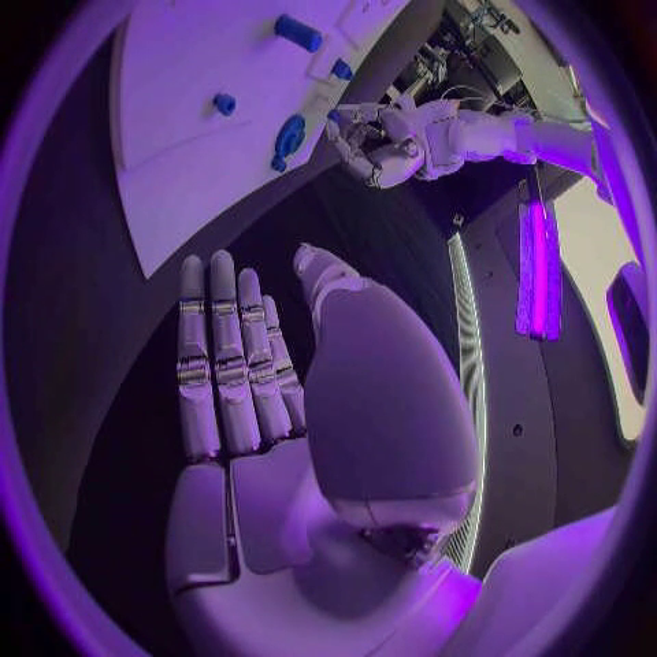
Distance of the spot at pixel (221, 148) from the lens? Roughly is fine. Roughly 0.14 m.
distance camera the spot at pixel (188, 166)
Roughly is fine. The spot at pixel (188, 166) sits about 0.12 m away.
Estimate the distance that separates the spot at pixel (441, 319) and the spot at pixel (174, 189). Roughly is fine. About 1.93 m apart.
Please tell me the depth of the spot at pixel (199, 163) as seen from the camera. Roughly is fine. The depth is 0.13 m.
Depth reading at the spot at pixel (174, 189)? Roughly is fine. About 0.12 m from the camera.
